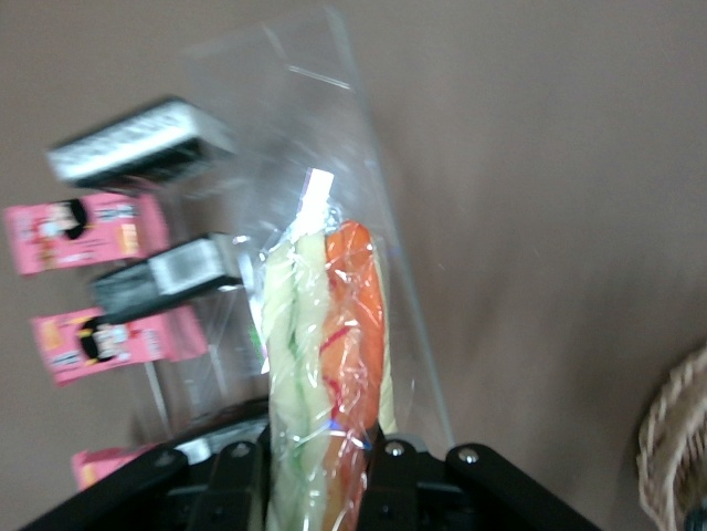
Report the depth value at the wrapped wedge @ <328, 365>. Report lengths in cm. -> 12.7 cm.
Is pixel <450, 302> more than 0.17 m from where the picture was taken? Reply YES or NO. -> YES.
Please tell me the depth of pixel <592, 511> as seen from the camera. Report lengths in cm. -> 34.3 cm.
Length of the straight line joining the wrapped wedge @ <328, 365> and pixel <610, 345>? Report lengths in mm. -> 295 mm.
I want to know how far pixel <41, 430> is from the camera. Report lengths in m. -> 0.395 m.
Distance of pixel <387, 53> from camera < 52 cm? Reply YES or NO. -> YES.
